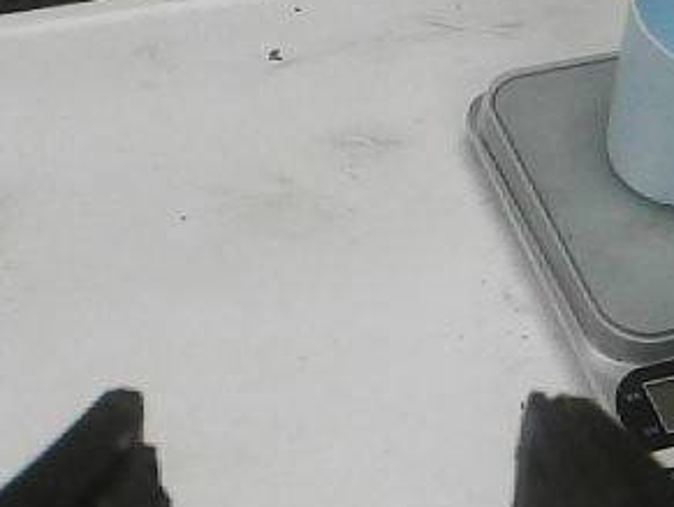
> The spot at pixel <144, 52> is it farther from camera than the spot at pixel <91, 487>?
yes
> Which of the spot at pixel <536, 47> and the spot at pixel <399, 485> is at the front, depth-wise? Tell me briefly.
The spot at pixel <399, 485>, it seems.
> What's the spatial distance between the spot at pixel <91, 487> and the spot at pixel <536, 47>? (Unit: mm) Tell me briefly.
496mm
